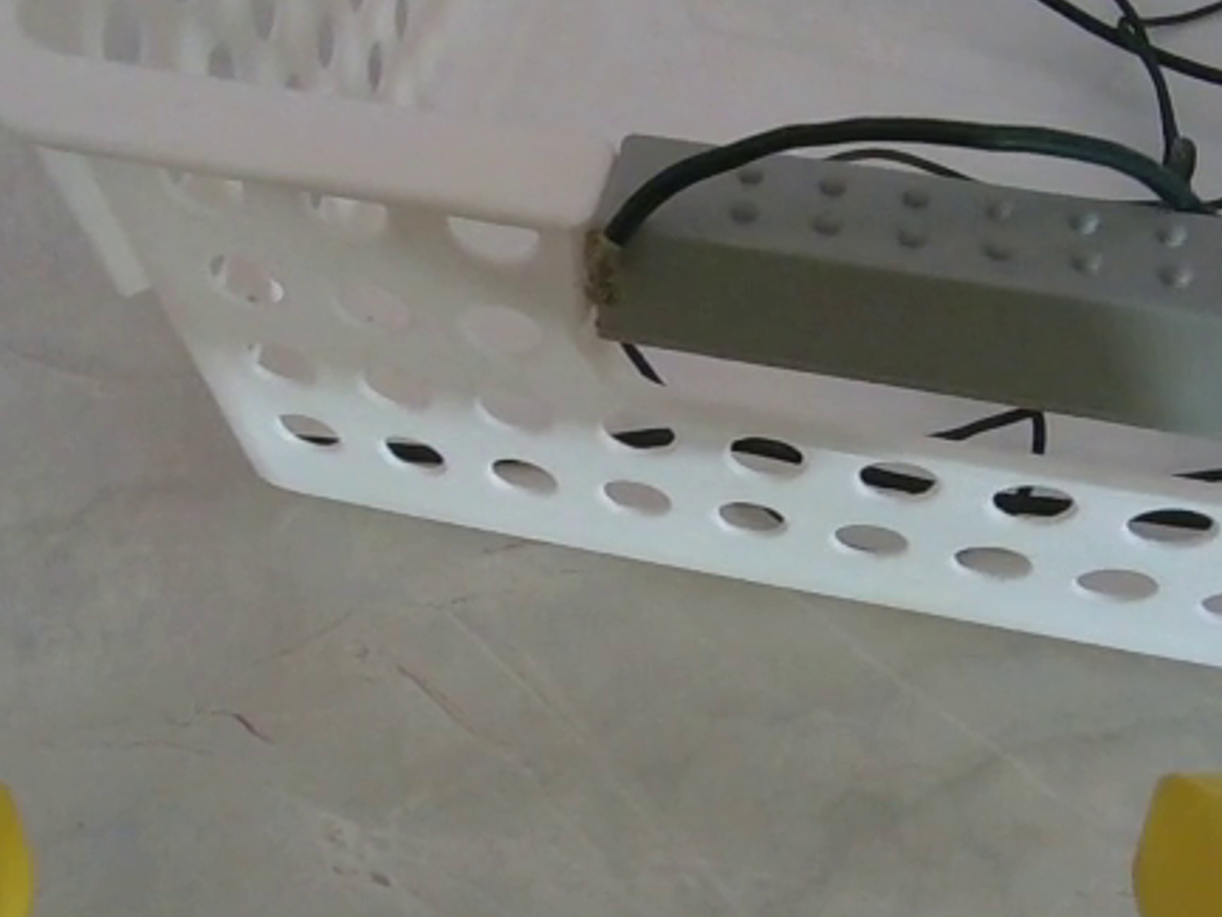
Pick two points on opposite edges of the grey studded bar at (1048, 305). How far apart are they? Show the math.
Real span: about 1.5 cm
Endpoints: (1033, 404), (1066, 198)
Span in the image = sqrt((1066 - 1033)^2 + (404 - 198)^2) = 209 px
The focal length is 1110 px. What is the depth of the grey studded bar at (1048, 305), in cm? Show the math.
Depth = focal length * real span / span in the image = 1110 * 1.5 / 209 = 8.0 cm
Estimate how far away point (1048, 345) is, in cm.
7.6
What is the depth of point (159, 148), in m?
0.094
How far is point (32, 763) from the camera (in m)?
0.144
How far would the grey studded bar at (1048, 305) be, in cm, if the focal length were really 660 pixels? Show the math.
Depth = focal length * real span / span in the image = 660 * 1.5 / 209 = 4.7 cm
